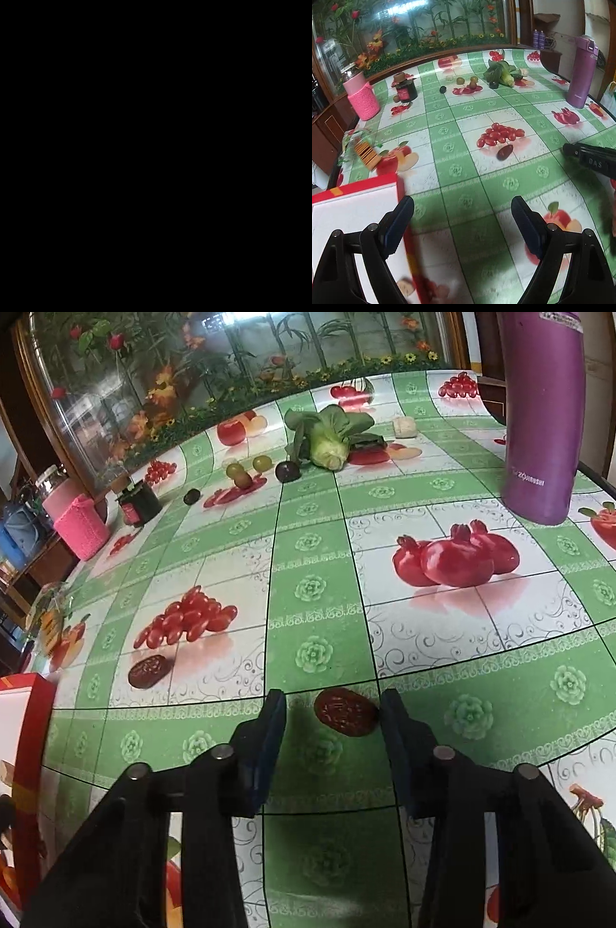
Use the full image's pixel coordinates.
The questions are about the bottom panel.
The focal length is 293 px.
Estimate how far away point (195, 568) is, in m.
0.23
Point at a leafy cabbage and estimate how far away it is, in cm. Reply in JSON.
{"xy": [330, 435], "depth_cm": 27.7}
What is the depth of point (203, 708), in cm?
14.7
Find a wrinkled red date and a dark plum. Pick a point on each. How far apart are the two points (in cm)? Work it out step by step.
Wrinkled red date: pixel (345, 711), depth ≈ 11.6 cm
Dark plum: pixel (288, 471), depth ≈ 28.7 cm
Gap in the image plane ≈ 21.1 cm
Depth gap = 28.7 − 11.6 = 17.1 cm
Total distance = √(gap in the image plane² + depth gap²) = √(21.1² + 17.1²) = 27.2 cm
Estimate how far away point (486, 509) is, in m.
0.20
